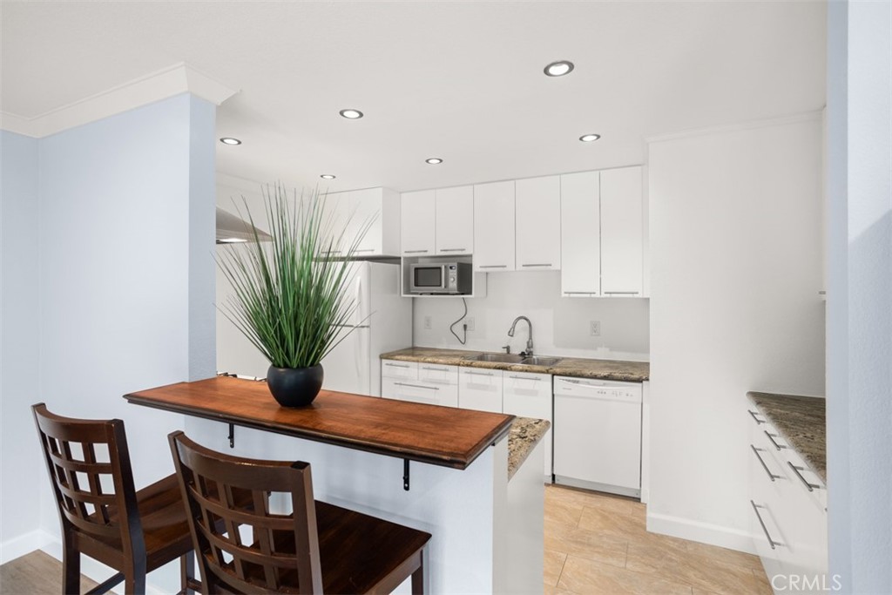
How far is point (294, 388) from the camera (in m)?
1.396
